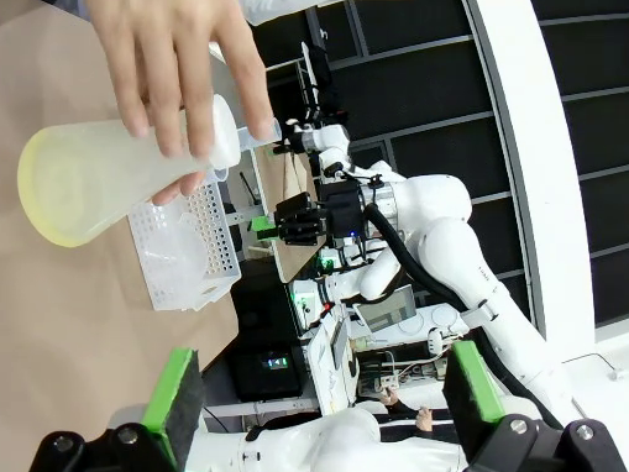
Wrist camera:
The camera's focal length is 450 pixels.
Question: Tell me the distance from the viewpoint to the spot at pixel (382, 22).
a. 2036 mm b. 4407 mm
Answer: b. 4407 mm

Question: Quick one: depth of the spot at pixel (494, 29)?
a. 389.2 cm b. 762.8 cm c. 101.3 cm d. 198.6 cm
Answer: a. 389.2 cm

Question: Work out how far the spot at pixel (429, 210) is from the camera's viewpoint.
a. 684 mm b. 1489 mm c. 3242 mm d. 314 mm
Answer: a. 684 mm

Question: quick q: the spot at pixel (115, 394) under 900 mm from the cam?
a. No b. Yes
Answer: b. Yes

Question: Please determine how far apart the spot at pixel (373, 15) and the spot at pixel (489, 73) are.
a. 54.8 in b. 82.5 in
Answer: a. 54.8 in

